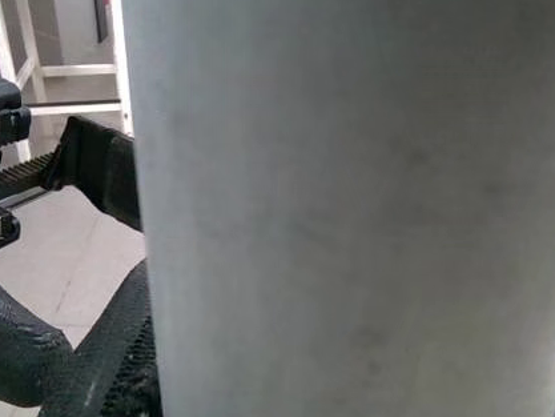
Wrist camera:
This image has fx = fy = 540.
**is the spot at pixel (33, 177) more distant from the lens than the spot at pixel (470, 215)
a) No
b) Yes**
b) Yes

**is the spot at pixel (0, 148) more distant from the lens than the spot at pixel (261, 245)
a) No
b) Yes**
b) Yes

**is the spot at pixel (538, 311) more distant from the lens than the spot at pixel (84, 155)
a) No
b) Yes**
a) No

**the depth at the spot at pixel (426, 291)?
a) 1 centimeter
b) 9 centimeters
c) 5 centimeters
d) 3 centimeters**
c) 5 centimeters

**Measure the spot at pixel (470, 215) to the spot at pixel (33, 177), straight line.
a) 15 centimeters
b) 10 centimeters**
a) 15 centimeters

